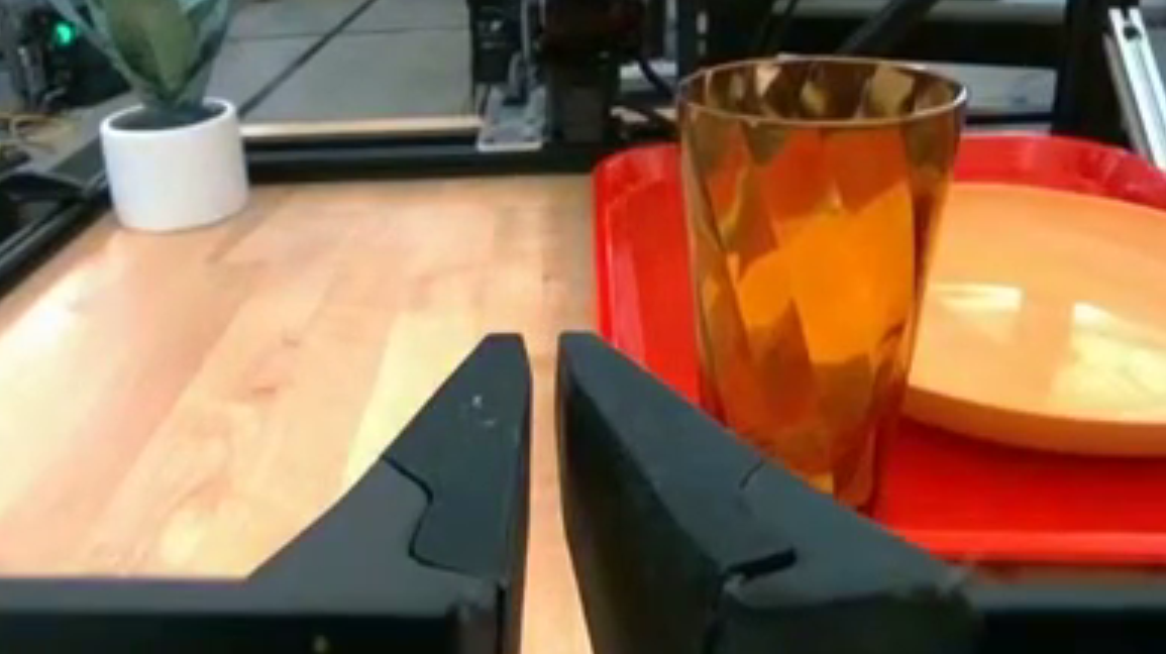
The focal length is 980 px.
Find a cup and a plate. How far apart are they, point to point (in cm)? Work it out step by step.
Cup: at (819, 134), depth ≈ 28.9 cm
Plate: at (1128, 337), depth ≈ 44.8 cm
Difference across the image ≈ 21.8 cm
Depth difference = 44.8 - 28.9 = 15.9 cm
Distance = sqrt(difference across the image^2 + depth difference^2) = sqrt(21.8^2 + 15.9^2) = 27.0 cm
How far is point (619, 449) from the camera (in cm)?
7.9
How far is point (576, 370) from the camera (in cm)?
9.6
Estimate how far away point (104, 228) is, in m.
0.71
